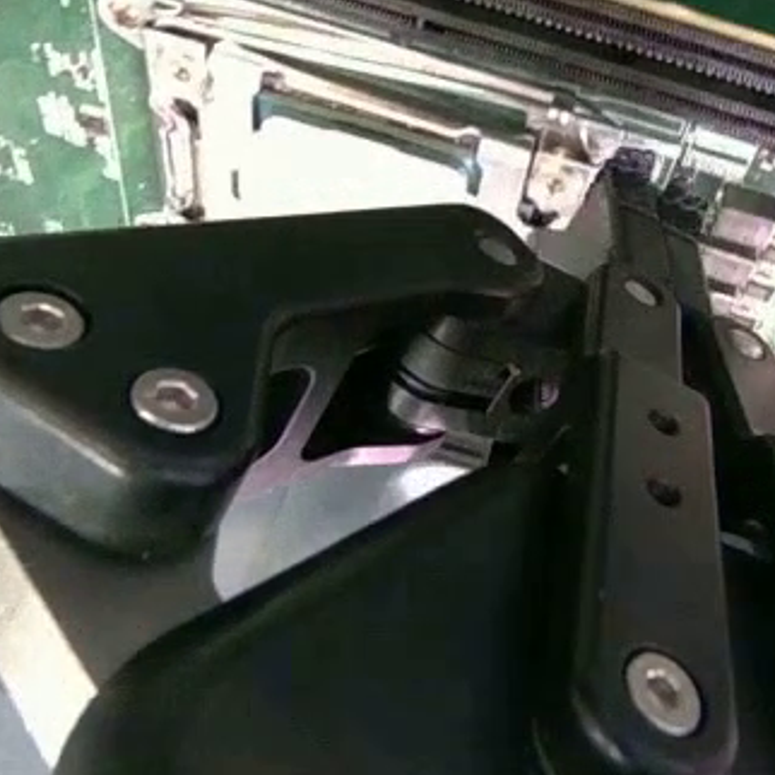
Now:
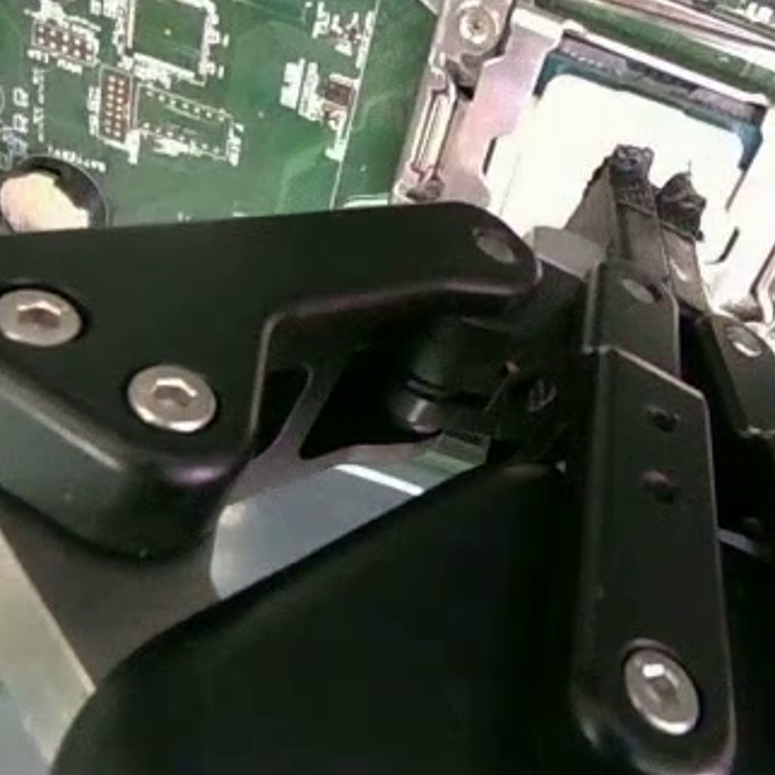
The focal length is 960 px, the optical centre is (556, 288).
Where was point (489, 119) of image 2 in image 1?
[221, 153]
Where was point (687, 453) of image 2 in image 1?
on the gripper
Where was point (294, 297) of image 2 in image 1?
on the gripper
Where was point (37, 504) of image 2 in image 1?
on the gripper
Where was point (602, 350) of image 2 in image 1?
on the gripper
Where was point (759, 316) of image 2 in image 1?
hidden
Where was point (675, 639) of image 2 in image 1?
on the gripper
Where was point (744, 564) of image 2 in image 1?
on the gripper
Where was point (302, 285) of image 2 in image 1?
on the gripper
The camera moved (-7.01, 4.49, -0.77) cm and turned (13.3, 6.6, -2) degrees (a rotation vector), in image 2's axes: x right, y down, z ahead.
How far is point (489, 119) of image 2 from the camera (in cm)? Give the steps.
Match in image 1: (221, 153)
Lens distortion: small
With the camera's turn undone = (221, 153) rotated by (-13.3, -6.6, 2) degrees = (95, 362)
Shift in x = 95 - 489 = -394 px
Pixels from centre = 95 - 556 = -461 px
Depth = (focal length * move right - pixels from centre * move ahead) / shift = (960 * (-7.01) - (-461) * (-0.77)) / (-394) = (-6729.6 - 354.97) / (-394) = -7084.57 / (-394) = 18.0 cm
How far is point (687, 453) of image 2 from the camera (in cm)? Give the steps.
Match in image 1: it moves with the camera, so can't triangulate
Estimated depth ~ 8.8 cm
